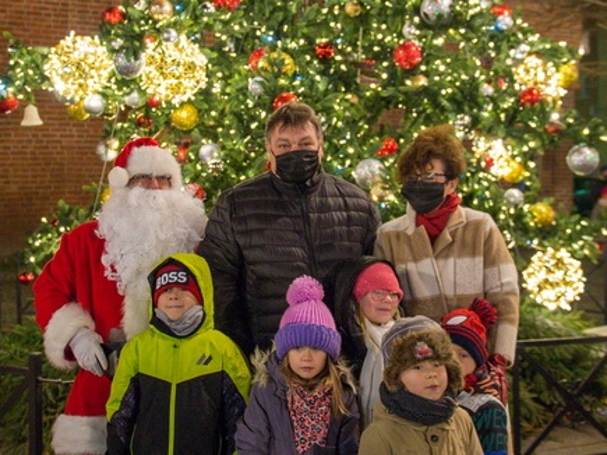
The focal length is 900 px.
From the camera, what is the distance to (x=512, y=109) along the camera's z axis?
656 cm

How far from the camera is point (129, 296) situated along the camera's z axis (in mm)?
3662

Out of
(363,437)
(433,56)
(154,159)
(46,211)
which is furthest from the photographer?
(46,211)

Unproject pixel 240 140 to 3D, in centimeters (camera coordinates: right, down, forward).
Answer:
(-44, -61, 628)

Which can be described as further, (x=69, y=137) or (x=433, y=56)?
(x=69, y=137)

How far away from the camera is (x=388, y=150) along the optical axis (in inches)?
251

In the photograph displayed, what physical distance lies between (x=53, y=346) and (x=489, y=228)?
1870 mm

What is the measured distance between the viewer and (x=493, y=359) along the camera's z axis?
11.8ft

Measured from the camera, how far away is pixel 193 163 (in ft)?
21.5

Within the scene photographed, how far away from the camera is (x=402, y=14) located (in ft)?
21.5

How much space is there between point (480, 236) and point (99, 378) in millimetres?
1696

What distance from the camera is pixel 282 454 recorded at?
3.07 meters

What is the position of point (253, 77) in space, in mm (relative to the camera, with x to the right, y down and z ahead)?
(-342, -1018, 6087)

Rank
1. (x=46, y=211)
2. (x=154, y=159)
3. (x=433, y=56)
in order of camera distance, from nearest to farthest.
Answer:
(x=154, y=159) < (x=433, y=56) < (x=46, y=211)

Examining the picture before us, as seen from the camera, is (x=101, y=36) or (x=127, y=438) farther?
(x=101, y=36)

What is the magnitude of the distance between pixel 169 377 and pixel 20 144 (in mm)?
11057

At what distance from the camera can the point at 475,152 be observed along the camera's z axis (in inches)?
257

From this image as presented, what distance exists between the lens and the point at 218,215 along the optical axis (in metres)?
3.69

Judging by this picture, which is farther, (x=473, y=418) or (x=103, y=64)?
(x=103, y=64)

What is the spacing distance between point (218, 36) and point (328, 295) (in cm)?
352

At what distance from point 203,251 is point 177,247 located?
0.37 ft

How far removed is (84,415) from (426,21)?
3928 millimetres

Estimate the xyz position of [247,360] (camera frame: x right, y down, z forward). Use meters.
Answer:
(-0.24, 0.56, 3.87)
